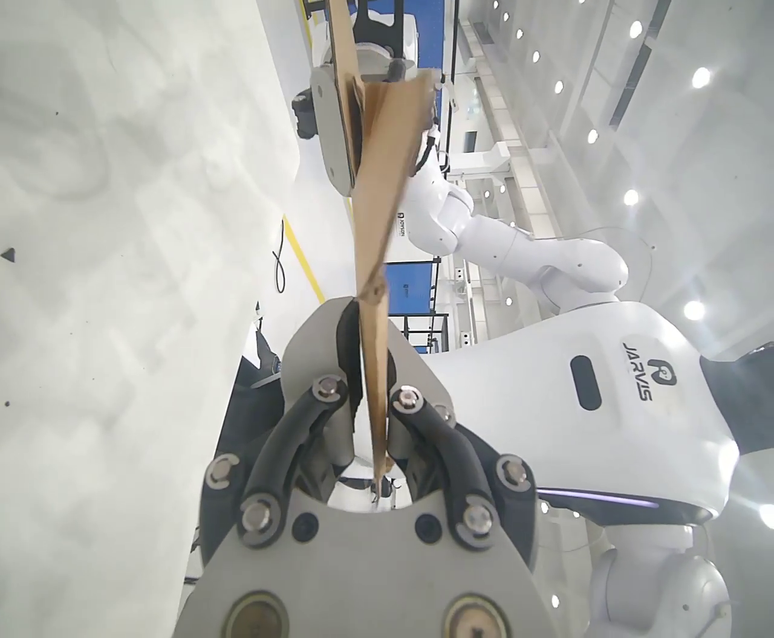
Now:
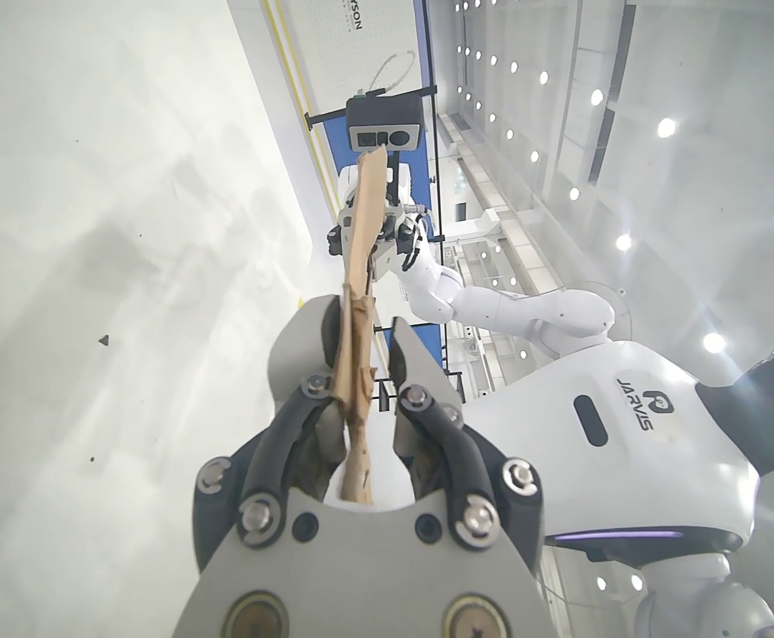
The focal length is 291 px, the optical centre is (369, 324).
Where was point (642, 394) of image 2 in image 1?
[647, 362]
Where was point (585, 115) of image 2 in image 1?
[619, 48]
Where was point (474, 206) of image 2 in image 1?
[485, 136]
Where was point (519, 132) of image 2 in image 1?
[546, 56]
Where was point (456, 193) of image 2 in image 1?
[468, 119]
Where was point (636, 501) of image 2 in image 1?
[618, 469]
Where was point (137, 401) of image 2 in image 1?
[63, 334]
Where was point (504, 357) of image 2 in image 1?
[490, 302]
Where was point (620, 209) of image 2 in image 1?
[636, 161]
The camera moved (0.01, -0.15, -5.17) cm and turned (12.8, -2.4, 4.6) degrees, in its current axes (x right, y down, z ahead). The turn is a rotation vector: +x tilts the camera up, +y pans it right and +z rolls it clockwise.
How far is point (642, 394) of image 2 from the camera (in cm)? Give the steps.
Match in image 1: (647, 362)
Lens distortion: too large to triangulate
Depth by eye: about 34.0 cm
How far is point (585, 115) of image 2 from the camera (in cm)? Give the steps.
Match in image 1: (619, 48)
Lens distortion: too large to triangulate
Depth by eye: about 409.8 cm
